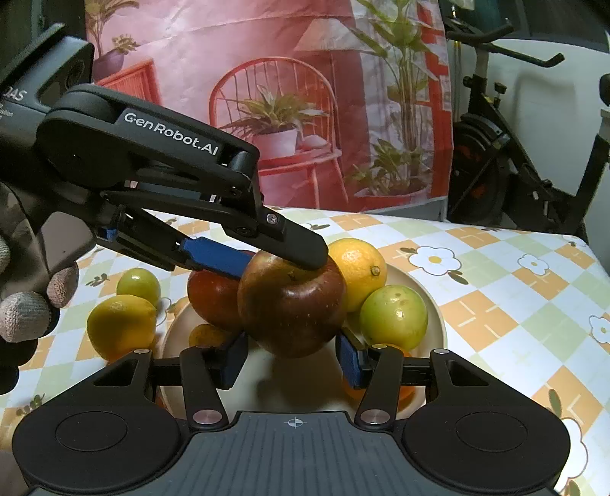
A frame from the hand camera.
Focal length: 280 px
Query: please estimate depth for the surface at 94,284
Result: 332 millimeters, roughly.
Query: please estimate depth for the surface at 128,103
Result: 69 millimeters, roughly.
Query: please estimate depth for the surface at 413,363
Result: 86 millimeters, roughly.
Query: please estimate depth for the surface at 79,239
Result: 100 millimeters, roughly.
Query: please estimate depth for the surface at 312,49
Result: 690 millimeters, roughly.
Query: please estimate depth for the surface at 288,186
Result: 920 millimeters, roughly.
